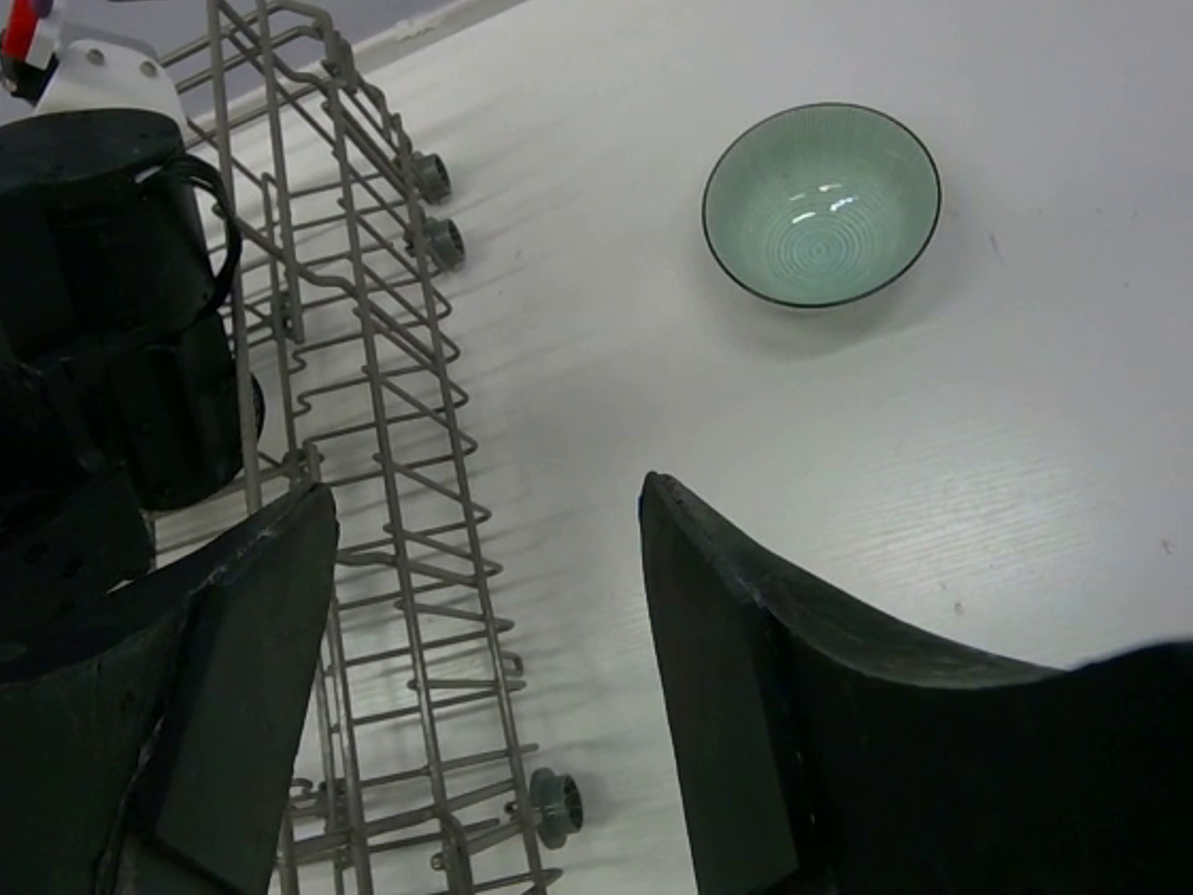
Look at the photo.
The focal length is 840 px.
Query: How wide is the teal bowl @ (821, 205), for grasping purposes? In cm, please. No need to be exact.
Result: 11 cm
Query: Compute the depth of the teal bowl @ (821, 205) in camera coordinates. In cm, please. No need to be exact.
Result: 46 cm
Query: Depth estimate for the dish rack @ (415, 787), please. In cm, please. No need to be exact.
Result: 44 cm
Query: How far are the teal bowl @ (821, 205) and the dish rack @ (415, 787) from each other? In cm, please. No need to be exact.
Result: 38 cm
